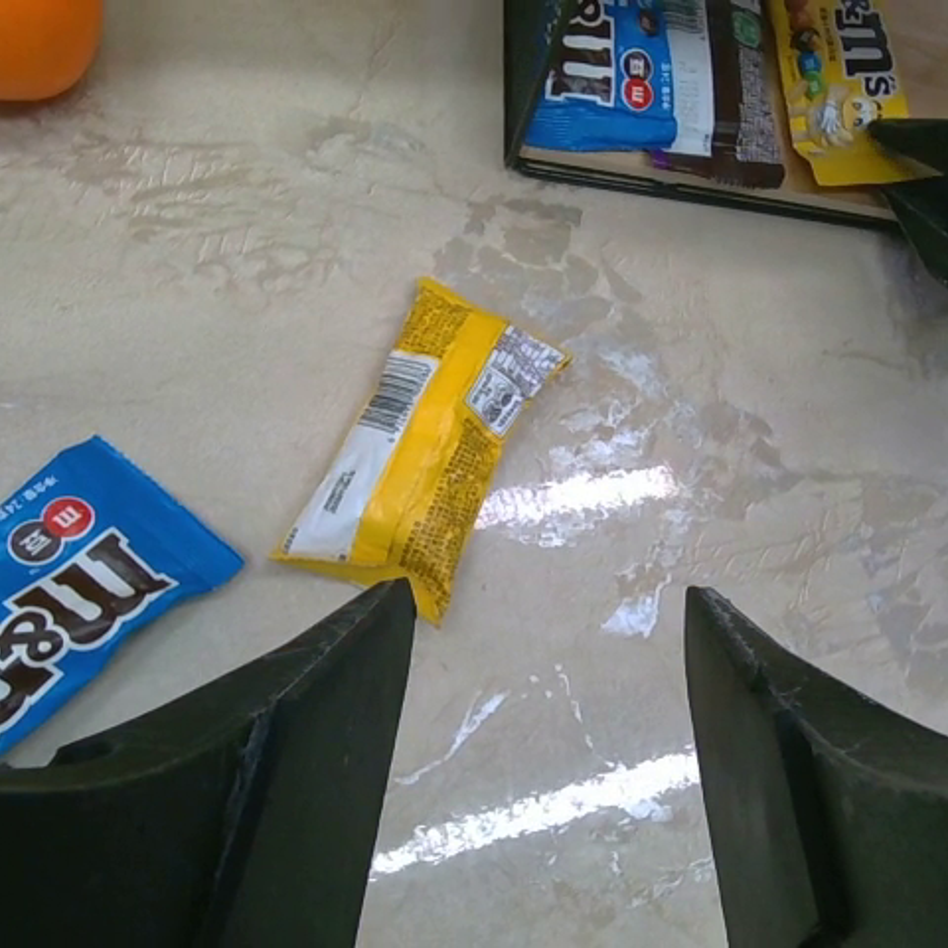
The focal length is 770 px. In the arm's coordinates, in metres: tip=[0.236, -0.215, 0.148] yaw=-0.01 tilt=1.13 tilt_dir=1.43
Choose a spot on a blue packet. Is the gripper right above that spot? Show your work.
Blue packet: pixel (87, 553)
Going straight down, the gripper lands at: (453, 646)
Offset right in the picture ≈ -0.114 m
Offset up in the picture ≈ 0.024 m
Picture right, in the arm's axes = (cos(yaw), sin(yaw)) = (cos(-0.01), sin(-0.01)) = (1.000, -0.010)
Picture up, in the arm's axes = (-sin(yaw), cos(yaw)) = (0.010, 1.000)
Move = offset right * picture right + offset up * picture up = -0.114 * (1.000, -0.010) + 0.024 * (0.010, 1.000) = (-0.114, 0.025) m
Target = tip + move = (0.236, -0.215) + (-0.114, 0.025) = (0.122, -0.190) m
Length of the move = sqrt((-0.114)^2 + 0.025^2) = 0.117 m
Lined up (within 0.02 m)? 0.117 >= 0.02, so no
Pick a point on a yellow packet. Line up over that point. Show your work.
Yellow packet: pixel (390, 514)
Going straight down, the gripper lands at: (453, 646)
Offset right in the picture ≈ -0.025 m
Offset up in the picture ≈ 0.040 m
Picture right, in the arm's axes = (cos(yaw), sin(yaw)) = (cos(-0.01), sin(-0.01)) = (1.000, -0.010)
Picture up, in the arm's axes = (-sin(yaw), cos(yaw)) = (0.010, 1.000)
Move = offset right * picture right + offset up * picture up = -0.025 * (1.000, -0.010) + 0.040 * (0.010, 1.000) = (-0.025, 0.040) m
Target = tip + move = (0.236, -0.215) + (-0.025, 0.040) = (0.211, -0.175) m
Length of the move = sqrt((-0.025)^2 + 0.040^2) = 0.047 m
Lined up already (within 0.02 m)? 0.047 >= 0.02, so no
